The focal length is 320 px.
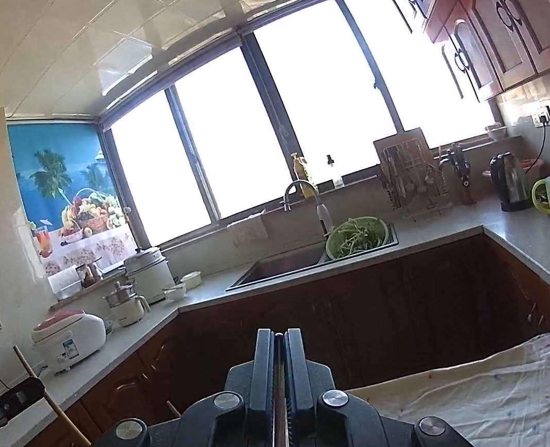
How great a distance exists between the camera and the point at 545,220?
781 millimetres

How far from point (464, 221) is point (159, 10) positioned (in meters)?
1.80

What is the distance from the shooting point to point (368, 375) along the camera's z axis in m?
1.27

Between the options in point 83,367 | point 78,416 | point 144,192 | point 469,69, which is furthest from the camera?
point 144,192

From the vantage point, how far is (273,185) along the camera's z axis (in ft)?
6.69

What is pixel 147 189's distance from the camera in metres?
2.33

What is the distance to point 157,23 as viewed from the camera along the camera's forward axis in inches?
57.60

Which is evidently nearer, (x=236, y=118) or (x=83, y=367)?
(x=83, y=367)

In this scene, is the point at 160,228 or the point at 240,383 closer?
the point at 240,383

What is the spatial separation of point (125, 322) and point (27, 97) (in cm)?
152.2

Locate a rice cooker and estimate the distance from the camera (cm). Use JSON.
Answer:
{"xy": [67, 332], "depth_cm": 105.7}

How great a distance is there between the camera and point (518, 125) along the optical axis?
1316mm

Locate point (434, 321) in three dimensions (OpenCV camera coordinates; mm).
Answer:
(657, 389, 1138)

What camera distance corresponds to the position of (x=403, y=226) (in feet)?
4.63

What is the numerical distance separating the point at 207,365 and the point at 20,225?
130.0cm

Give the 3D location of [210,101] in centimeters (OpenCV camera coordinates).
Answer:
(-44.6, -86.0, 206.6)

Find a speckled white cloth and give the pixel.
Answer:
(525, 422)

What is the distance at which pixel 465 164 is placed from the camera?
1302 mm

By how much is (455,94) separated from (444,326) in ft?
4.16
